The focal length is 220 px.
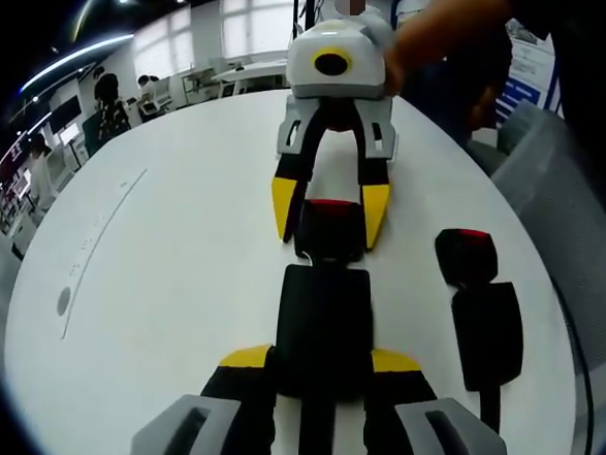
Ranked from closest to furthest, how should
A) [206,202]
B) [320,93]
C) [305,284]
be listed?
[305,284] < [320,93] < [206,202]

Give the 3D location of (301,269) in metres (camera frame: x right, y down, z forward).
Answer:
(-0.001, 0.023, 0.120)

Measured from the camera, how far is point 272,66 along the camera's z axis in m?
1.316

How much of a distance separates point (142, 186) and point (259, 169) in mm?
194

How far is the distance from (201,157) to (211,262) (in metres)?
0.205

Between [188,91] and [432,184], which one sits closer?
[432,184]

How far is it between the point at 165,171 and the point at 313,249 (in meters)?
0.278

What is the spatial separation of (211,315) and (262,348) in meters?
0.061

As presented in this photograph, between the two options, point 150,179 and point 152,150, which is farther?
point 152,150

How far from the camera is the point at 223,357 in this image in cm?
11.6

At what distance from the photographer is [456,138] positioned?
726 mm

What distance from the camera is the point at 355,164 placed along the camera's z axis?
0.256 m

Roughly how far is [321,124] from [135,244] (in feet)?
0.749

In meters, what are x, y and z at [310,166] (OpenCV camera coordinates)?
(0.006, -0.053, 0.185)

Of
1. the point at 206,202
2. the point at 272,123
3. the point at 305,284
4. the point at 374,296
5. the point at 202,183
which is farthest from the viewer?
the point at 272,123

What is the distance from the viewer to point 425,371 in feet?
0.329

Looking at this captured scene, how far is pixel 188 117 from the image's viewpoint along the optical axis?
0.499 m

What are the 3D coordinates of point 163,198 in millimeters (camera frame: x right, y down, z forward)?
(-177, -40, 236)

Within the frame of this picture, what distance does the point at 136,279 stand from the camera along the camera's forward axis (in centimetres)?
15.8

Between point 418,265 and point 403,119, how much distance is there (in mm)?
378

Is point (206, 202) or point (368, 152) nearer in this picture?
point (368, 152)

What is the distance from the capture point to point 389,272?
6.02 inches

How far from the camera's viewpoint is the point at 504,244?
164 mm
